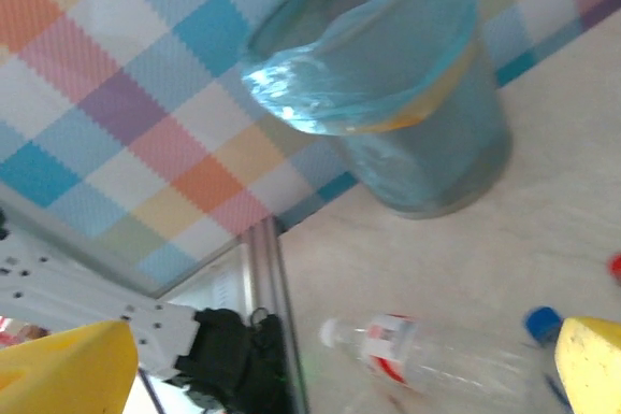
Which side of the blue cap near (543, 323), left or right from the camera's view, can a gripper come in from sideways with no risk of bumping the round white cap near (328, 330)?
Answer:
right
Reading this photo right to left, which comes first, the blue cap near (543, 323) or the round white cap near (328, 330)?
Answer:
the blue cap
